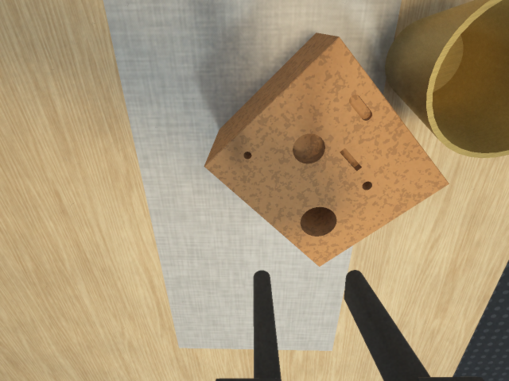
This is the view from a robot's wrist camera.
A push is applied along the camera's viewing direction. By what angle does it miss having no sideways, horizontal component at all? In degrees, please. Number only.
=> 29
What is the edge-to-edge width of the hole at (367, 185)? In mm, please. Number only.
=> 7
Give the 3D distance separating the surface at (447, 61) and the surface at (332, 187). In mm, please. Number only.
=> 139
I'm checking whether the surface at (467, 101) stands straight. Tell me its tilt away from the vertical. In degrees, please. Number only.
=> 8
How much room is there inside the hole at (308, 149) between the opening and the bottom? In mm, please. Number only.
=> 9
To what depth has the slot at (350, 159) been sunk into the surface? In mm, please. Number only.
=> 6
